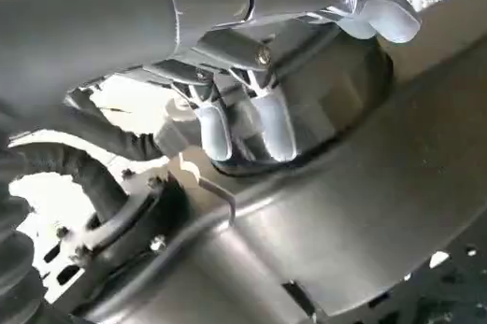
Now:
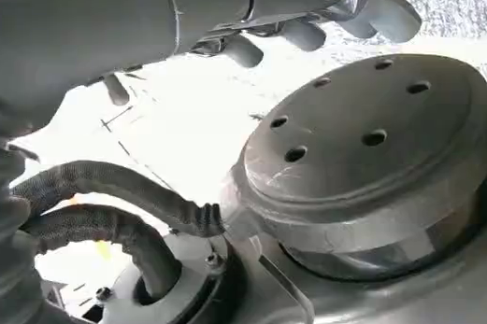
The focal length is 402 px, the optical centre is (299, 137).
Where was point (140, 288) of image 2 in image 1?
[94, 221]
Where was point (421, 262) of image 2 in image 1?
[324, 143]
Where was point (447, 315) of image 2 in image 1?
[354, 191]
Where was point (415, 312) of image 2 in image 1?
[324, 187]
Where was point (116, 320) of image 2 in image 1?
[71, 243]
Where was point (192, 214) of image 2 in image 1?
[128, 139]
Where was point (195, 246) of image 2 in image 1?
[141, 177]
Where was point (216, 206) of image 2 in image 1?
[150, 134]
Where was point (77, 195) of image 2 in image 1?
[27, 130]
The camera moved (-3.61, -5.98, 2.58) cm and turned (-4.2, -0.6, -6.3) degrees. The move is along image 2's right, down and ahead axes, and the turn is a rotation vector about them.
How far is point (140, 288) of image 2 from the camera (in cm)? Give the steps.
Match in image 1: (94, 221)
Lens distortion: small
With the camera's turn undone = (94, 221) rotated by (4.2, 0.6, 6.3) degrees = (95, 168)
Disparity in y = 168 - 288 = -120 px
Pixels from centre = 168 - 137 = 31 px
Depth = (focal length × move down - pixels from centre × move ahead) / disparity = (402 × (-5.98) - 31 × 2.58) / (-120) = (-2403.96 - 79.98) / (-120) = -2483.94 / (-120) = 20.7 cm
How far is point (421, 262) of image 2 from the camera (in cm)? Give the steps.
Match in image 1: (324, 143)
Lens distortion: small
With the camera's turn undone = (324, 143) rotated by (4.2, 0.6, 6.3) degrees = (329, 117)
Disparity in y = 117 - 262 = -145 px
Pixels from centre = 117 - 137 = -20 px
Depth = (focal length × move down - pixels from centre × move ahead) / disparity = (402 × (-5.98) - (-20) × 2.58) / (-145) = (-2403.96 - (-51.6)) / (-145) = -2352.36 / (-145) = 16.2 cm
